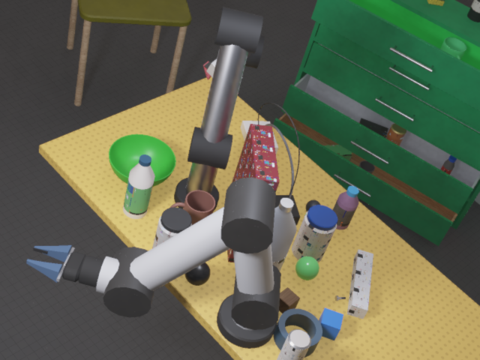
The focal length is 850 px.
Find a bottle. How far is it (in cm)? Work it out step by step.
Position in the image: (346, 207)
Opposite edges: (335, 203), (355, 212)
Size in pixels = sqrt((355 - 335)^2 + (212 - 203)^2) = 22 px
Actual size ≈ 5.8 cm
Distance = focal length * actual size / size in pixels = 850 * 5.8 / 22 = 224.1 cm
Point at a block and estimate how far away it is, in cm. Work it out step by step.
Position in the image: (331, 323)
Opposite edges: (325, 336), (334, 311)
Size in pixels = sqrt((334 - 325)^2 + (336 - 311)^2) = 27 px
Actual size ≈ 6.5 cm
Distance = focal length * actual size / size in pixels = 850 * 6.5 / 27 = 204.6 cm
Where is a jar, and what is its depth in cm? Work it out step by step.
Position in the image: (315, 232)
Opposite edges: (306, 255), (326, 206)
Size in pixels = sqrt((326 - 306)^2 + (255 - 206)^2) = 53 px
Actual size ≈ 13.8 cm
Distance = focal length * actual size / size in pixels = 850 * 13.8 / 53 = 221.3 cm
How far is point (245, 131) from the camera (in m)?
2.464
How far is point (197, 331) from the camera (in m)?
2.881
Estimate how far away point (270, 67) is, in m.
4.027
